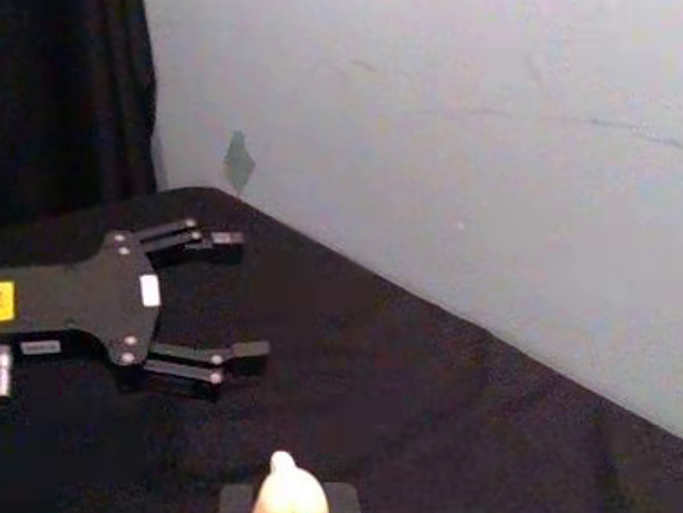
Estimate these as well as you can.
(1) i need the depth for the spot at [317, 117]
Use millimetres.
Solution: 678 millimetres
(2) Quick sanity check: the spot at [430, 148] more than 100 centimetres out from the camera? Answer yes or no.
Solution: No
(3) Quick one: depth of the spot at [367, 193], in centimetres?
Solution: 65.0 centimetres
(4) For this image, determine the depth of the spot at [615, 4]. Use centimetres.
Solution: 42.7 centimetres
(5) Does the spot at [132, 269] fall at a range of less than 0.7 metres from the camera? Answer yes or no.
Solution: Yes
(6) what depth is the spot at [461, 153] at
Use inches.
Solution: 21.7 inches
